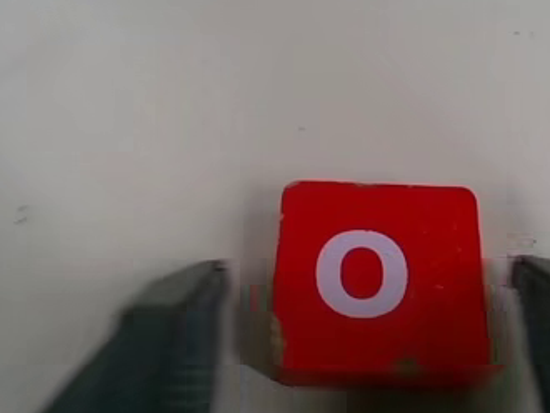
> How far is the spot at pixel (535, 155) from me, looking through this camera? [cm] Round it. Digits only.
12
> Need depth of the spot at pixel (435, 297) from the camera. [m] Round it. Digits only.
0.09
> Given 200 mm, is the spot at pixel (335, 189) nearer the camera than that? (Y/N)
Y.
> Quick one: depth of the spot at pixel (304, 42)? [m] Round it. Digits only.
0.13
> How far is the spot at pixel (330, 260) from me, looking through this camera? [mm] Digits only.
99
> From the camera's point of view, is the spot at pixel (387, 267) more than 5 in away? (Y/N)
N.
